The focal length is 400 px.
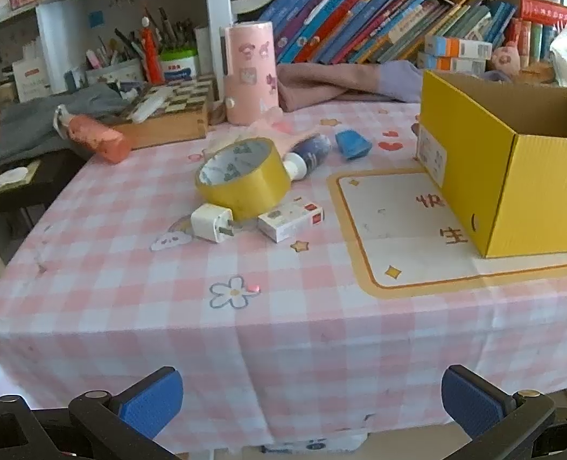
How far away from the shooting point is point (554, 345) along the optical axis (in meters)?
0.303

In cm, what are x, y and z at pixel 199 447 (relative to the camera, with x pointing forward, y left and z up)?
(38.0, 9.4, -23.0)

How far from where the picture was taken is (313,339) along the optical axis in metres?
0.283

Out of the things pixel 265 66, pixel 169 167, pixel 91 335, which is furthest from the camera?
pixel 265 66

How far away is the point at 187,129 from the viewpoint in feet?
1.898

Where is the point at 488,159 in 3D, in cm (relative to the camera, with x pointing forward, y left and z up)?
(29.8, -16.6, 6.2)

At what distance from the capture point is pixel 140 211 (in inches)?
16.72

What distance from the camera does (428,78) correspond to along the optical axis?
0.414m

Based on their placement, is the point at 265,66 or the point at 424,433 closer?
the point at 265,66

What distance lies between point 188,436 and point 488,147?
0.392 metres

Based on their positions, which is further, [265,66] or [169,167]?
[265,66]

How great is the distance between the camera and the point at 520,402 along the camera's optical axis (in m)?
0.085

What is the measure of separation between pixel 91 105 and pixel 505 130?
24.32 inches

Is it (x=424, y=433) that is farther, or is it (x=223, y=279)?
(x=424, y=433)

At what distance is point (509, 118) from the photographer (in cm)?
44.9

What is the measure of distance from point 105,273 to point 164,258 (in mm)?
57

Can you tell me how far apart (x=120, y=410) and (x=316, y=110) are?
0.634 meters

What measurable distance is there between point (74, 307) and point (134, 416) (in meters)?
0.247

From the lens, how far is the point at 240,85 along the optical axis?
58.4cm

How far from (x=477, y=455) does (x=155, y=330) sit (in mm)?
257

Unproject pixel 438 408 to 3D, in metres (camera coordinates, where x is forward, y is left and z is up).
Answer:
(0.346, -0.151, -0.173)

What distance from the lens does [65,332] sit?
28.2 cm

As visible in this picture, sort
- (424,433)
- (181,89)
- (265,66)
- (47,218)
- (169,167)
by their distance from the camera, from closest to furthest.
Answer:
(47,218)
(169,167)
(265,66)
(181,89)
(424,433)
